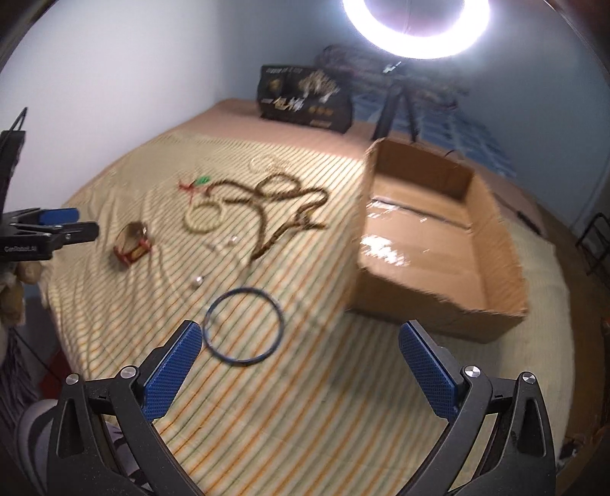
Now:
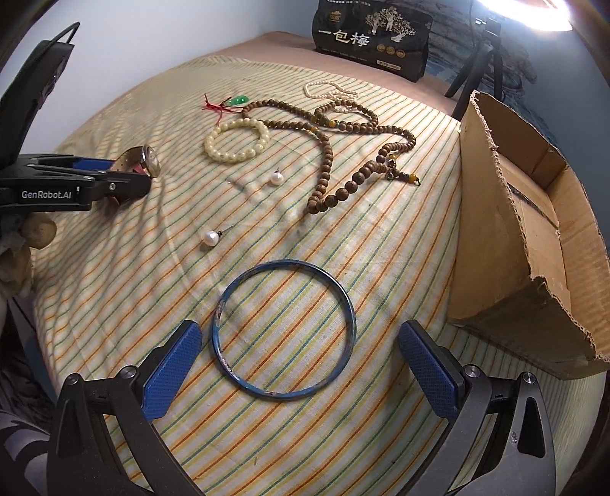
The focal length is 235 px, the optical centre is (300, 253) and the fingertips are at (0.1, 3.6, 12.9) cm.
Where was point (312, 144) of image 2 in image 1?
[255, 213]
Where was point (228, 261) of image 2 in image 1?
[209, 292]
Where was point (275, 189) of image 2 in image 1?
[233, 247]
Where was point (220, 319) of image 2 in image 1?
[208, 324]
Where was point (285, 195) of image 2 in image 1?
[239, 250]
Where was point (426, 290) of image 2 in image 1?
[329, 294]
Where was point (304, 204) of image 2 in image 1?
[251, 254]
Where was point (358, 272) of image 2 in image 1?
[284, 290]
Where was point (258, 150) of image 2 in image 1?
[220, 221]
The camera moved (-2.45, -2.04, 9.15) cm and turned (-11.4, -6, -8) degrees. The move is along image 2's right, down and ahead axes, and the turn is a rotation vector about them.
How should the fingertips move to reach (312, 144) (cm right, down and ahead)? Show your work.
Same point in image 1: (255, 213)
Lens distortion: too large to triangulate
Depth ≈ 17.3 cm
Right of the camera ≈ 1.0 cm
Down from the camera ≈ -8.7 cm
From the fingertips = (right, down, depth) - fingertips = (1.0, -8.7, 17.3) - (0.1, 3.6, 12.9) = (0.9, -12.3, 4.4) cm
Is that point where the fingertips would close? no
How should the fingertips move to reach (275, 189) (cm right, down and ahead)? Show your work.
Same point in image 1: (233, 247)
Lens distortion: too large to triangulate
Depth ≈ 14.9 cm
Right of the camera = (x - centre x) * depth / focal length = (275 - 300) * 14.9 / 235 = -1.6 cm
Down from the camera = (y - centre y) * depth / focal length = (189 - 253) * 14.9 / 235 = -4.1 cm
From the fingertips = (right, down, depth) - fingertips = (-1.6, -4.1, 14.9) - (0.1, 3.6, 12.9) = (-1.7, -7.7, 2.0) cm
Is that point where the fingertips would close? no
